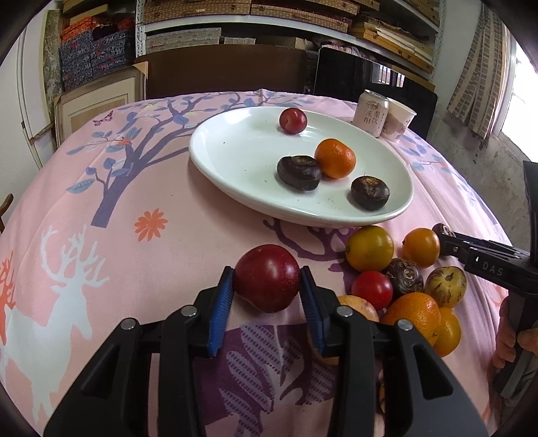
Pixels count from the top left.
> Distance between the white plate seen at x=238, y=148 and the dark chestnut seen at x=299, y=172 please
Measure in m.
0.102 m
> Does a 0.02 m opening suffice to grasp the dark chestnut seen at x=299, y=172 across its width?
no
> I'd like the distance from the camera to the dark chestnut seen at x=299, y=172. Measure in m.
0.183 m
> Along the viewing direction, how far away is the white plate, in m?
0.246 m
